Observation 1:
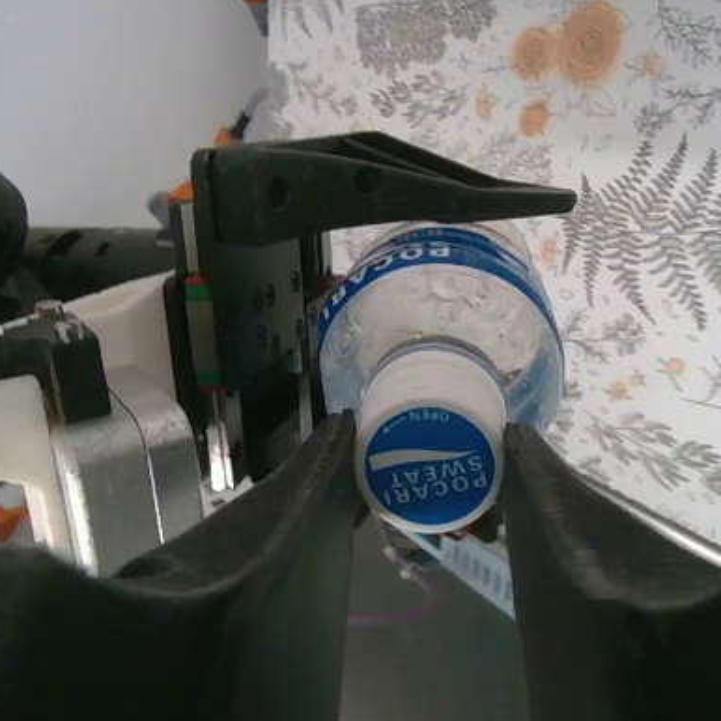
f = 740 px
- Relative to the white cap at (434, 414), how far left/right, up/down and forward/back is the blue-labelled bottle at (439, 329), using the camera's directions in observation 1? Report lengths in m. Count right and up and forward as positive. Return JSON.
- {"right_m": 0.001, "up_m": 0.015, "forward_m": 0.036}
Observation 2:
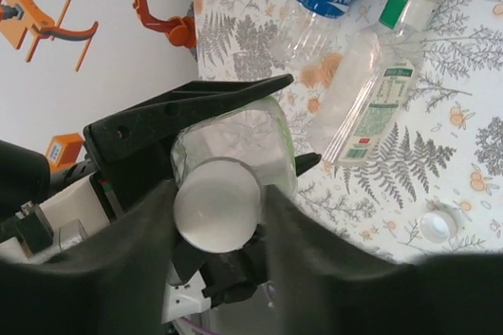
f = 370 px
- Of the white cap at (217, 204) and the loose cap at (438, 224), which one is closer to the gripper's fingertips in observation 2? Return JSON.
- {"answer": "white cap"}
